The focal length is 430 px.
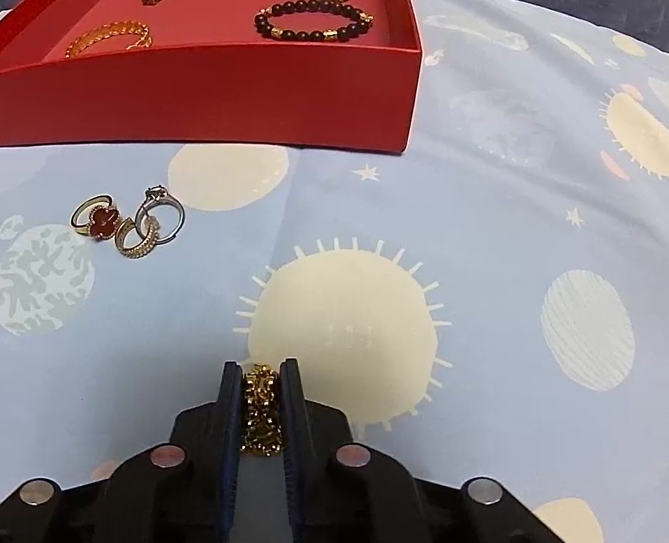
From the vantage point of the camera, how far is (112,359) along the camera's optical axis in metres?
0.126

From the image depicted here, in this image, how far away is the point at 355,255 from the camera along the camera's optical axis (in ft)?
0.497

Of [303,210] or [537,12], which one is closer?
[303,210]

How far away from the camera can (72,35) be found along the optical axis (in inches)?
9.39

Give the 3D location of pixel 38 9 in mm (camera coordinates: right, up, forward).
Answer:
(-194, 183, 201)

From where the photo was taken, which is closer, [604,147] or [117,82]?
[117,82]

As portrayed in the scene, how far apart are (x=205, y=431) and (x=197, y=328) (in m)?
0.052

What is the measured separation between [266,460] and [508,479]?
74 millimetres

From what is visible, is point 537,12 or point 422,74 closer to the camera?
point 422,74

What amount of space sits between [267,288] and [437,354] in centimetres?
6.0

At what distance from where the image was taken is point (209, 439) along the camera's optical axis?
85 mm

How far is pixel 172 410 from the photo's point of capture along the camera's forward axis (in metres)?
0.119

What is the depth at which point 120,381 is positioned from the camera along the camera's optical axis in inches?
4.81

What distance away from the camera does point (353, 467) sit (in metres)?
0.077

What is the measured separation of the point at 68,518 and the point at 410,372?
10.3 cm

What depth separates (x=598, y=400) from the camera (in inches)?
5.01

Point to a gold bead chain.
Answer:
(261, 413)

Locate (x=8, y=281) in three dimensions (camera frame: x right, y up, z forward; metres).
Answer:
(-0.129, -0.005, 0.136)
